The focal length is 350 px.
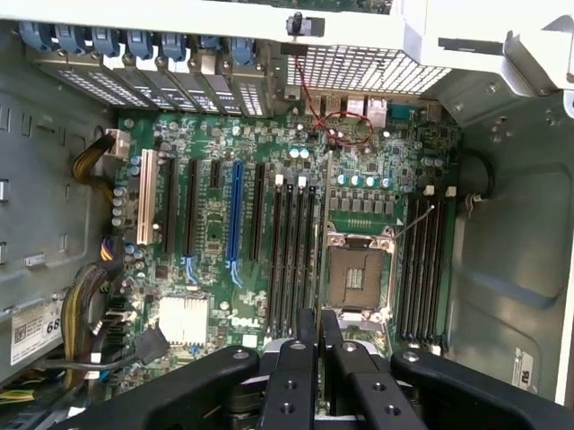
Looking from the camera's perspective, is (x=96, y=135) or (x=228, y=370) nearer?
(x=228, y=370)

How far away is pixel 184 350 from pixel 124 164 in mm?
183

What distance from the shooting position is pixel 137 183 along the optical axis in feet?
1.057

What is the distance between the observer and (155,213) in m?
0.326

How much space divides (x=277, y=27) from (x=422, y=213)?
0.729 ft

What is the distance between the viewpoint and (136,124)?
0.323 meters

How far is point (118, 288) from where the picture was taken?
1.074 feet

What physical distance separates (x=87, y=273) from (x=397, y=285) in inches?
10.39

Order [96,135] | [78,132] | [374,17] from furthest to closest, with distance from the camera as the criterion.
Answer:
[96,135]
[78,132]
[374,17]

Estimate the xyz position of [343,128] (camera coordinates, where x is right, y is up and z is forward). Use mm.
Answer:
(53, 84, 326)

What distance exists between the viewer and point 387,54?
0.190m

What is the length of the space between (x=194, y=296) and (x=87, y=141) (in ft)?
0.534

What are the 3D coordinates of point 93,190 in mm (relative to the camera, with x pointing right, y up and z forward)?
(-167, 25, 303)

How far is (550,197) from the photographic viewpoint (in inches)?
8.35

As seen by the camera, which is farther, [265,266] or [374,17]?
[265,266]

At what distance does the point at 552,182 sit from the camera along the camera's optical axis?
0.211m

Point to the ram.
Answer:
(323, 233)

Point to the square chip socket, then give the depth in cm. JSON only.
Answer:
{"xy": [359, 270], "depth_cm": 33.2}

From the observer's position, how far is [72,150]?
0.271m
